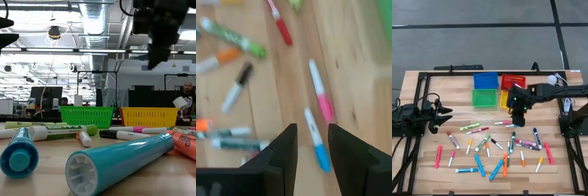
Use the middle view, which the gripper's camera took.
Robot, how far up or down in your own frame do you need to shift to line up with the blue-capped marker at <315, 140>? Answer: Target offset 3.2 in down.
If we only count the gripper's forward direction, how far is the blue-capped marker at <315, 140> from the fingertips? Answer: 4.3 in forward.
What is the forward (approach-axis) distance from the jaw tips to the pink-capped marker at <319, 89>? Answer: About 5.4 in along the axis.
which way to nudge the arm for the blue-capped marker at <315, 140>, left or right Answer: right
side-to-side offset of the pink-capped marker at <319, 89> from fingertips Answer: About 0.9 in right.
